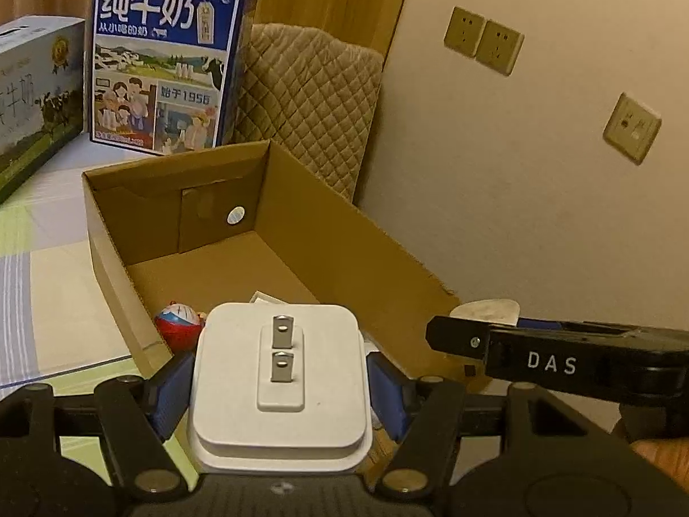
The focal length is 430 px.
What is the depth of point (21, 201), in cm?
49.4
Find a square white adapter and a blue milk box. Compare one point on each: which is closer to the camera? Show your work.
Square white adapter: at (281, 378), depth: about 12.4 cm
Blue milk box: at (171, 37), depth: about 51.3 cm
Depths: 12.4 < 51.3
Answer: square white adapter
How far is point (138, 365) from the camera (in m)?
0.344
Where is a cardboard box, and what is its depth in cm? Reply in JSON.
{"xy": [165, 237], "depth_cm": 45.3}
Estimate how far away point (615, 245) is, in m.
0.554
